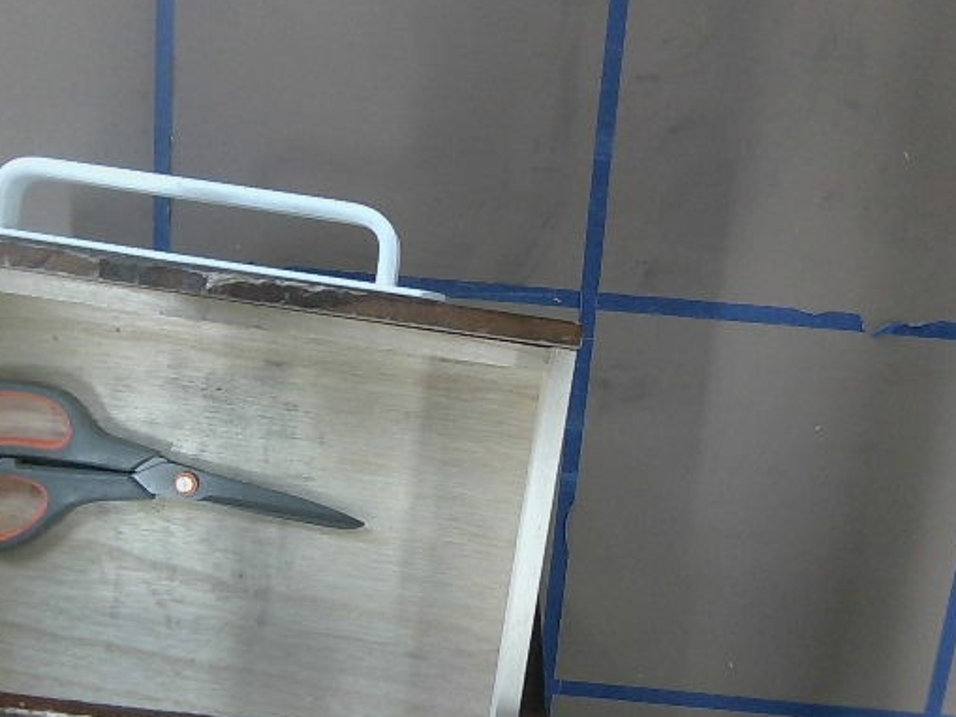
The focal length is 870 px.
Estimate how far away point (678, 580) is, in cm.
52.1
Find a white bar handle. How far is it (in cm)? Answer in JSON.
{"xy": [17, 175], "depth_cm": 34.4}
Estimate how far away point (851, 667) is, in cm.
52.8
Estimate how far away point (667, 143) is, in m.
0.471
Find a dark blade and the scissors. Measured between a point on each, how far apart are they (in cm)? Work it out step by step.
Dark blade: pixel (168, 479), depth ~ 37.9 cm
Scissors: pixel (59, 462), depth ~ 37.6 cm
Difference in the image plane ~ 4.7 cm
Depth difference = 37.9 - 37.6 = 0.3 cm
Straight-line distance = sqrt(difference in the image plane**2 + depth difference**2) = sqrt(4.7**2 + 0.3**2) = 4.7 cm
